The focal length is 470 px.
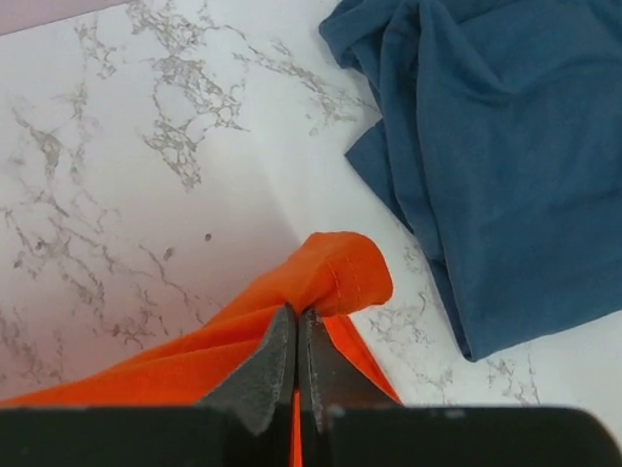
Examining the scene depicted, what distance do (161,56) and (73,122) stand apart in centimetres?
7.3

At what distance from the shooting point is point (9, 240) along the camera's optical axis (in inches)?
11.46

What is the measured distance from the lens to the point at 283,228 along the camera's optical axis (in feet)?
0.999

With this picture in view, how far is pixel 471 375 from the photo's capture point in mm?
297

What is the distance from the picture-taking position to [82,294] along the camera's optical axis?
0.946 feet

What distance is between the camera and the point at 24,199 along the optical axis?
0.972 feet

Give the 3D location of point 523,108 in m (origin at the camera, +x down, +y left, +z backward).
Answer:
(-0.080, -0.136, -0.307)

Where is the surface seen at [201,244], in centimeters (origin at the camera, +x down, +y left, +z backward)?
(0.7, 6.9, -29.9)

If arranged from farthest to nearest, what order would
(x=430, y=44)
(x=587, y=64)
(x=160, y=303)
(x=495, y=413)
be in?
(x=587, y=64) > (x=160, y=303) > (x=430, y=44) > (x=495, y=413)

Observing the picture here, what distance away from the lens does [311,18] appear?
332mm

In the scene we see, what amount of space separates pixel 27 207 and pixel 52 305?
0.065 m

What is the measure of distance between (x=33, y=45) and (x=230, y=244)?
0.619 feet

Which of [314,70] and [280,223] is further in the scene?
[314,70]

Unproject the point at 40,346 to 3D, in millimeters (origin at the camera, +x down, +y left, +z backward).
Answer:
(69, 165, -281)

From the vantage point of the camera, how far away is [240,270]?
0.298 m

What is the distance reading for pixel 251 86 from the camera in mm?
320

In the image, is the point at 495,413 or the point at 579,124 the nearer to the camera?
the point at 495,413

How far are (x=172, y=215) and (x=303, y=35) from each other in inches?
5.99

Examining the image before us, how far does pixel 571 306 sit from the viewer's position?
0.922 ft

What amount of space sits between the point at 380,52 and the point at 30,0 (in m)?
0.220

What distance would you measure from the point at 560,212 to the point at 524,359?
0.318 feet

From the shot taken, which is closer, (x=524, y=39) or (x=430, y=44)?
(x=430, y=44)

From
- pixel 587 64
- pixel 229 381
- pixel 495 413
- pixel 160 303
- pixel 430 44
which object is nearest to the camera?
pixel 495 413
